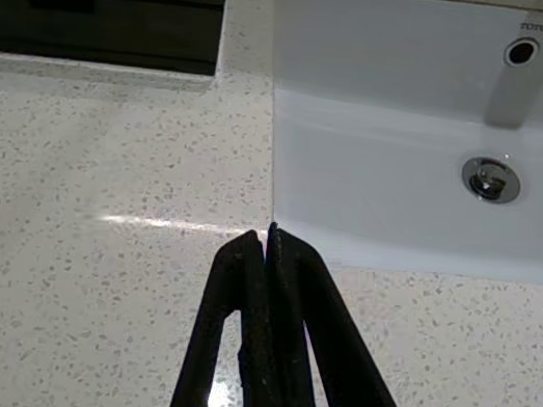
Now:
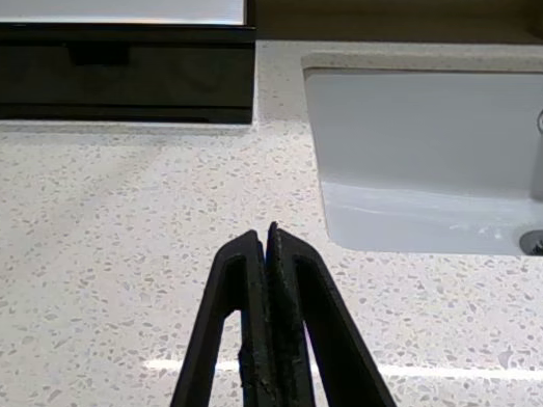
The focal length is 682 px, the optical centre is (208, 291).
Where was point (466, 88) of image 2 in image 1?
[439, 15]
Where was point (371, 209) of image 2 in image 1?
[328, 124]
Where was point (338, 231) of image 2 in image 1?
[293, 151]
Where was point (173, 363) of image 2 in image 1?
[125, 382]
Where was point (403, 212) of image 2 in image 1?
[358, 129]
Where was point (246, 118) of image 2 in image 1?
[210, 69]
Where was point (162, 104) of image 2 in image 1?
[124, 50]
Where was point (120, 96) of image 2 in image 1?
[81, 39]
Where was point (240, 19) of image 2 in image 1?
out of view
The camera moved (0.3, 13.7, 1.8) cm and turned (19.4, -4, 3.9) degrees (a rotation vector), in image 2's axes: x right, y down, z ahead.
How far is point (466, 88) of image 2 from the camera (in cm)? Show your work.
Same point in image 1: (439, 15)
Lens distortion: small
With the camera's turn undone = (439, 15) rotated by (-19.4, 4, -3.9) degrees = (463, 241)
Disparity in y = 241 - 88 = 153 px
Pixels from centre = 241 - 291 = -50 px
Depth = (focal length * move down - pixels from centre * move ahead) / disparity = (682 * 13.7 - (-50) * 1.8) / 153 = (9343.4 - (-90)) / 153 = 9433.4 / 153 = 61.7 cm
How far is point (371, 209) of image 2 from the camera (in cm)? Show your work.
Same point in image 1: (328, 124)
Lens distortion: small
With the camera's turn undone = (328, 124) rotated by (-19.4, 4, -3.9) degrees = (371, 348)
Disparity in y = 348 - 209 = 139 px
Pixels from centre = 348 - 291 = 57 px
Depth = (focal length * move down - pixels from centre * move ahead) / disparity = (682 * 13.7 - 57 * 1.8) / 139 = (9343.4 - 102.6) / 139 = 9240.8 / 139 = 66.5 cm
